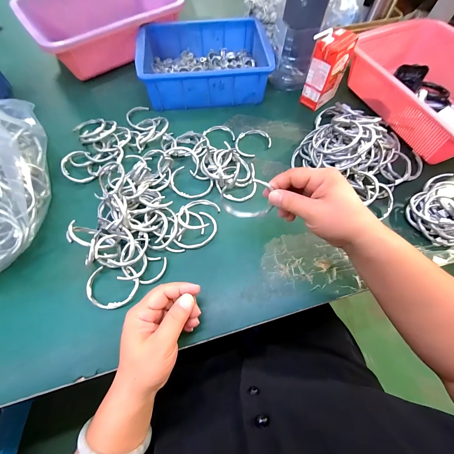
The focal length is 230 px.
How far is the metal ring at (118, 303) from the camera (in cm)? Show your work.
Opposite edges: (87, 282), (133, 297)
Actual size: about 6.3 cm
Size in the image = sqrt((133 - 87)^2 + (297 - 282)^2) = 48 px
Depth = focal length * actual size / size in the image = 230 * 6.3 / 48 = 30.2 cm
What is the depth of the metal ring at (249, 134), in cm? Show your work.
Opposite edges: (234, 143), (271, 143)
Actual size: about 6.7 cm
Size in the image = 271 - 234 = 37 px
Depth = focal length * actual size / size in the image = 230 * 6.7 / 37 = 41.6 cm
